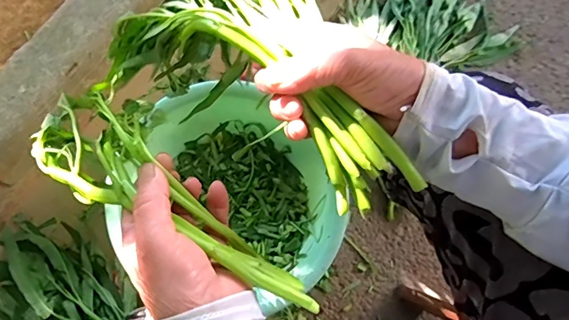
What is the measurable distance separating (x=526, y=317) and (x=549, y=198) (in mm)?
112

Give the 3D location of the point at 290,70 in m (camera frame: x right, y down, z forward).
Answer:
(0.003, -0.062, 0.298)

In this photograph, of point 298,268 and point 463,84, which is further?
point 298,268

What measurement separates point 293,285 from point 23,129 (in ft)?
1.75

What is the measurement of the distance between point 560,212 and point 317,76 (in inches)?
6.48

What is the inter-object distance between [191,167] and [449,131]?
1.749 feet

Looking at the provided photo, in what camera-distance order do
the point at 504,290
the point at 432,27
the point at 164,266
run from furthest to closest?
1. the point at 432,27
2. the point at 504,290
3. the point at 164,266

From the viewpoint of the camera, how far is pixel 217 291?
256 millimetres

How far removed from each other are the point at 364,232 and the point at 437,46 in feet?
1.22

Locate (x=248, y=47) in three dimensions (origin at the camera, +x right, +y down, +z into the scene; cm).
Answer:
(-2.5, -7.6, 28.9)

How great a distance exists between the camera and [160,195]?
0.879 ft

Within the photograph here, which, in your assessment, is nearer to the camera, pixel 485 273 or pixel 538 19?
pixel 485 273

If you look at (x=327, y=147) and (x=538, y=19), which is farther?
(x=538, y=19)

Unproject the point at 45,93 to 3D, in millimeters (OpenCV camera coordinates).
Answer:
(-363, -100, 622)

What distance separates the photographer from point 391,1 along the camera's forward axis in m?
0.83

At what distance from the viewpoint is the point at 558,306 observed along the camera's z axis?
12.92 inches

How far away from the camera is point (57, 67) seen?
62.5 centimetres

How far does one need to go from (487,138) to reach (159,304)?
217mm

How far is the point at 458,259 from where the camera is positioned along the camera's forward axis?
14.58 inches

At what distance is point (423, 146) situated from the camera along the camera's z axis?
287 millimetres

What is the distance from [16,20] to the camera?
696mm

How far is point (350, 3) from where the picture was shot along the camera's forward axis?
33.40 inches

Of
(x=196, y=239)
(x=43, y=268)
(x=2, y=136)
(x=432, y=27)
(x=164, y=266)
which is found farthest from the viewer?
(x=432, y=27)
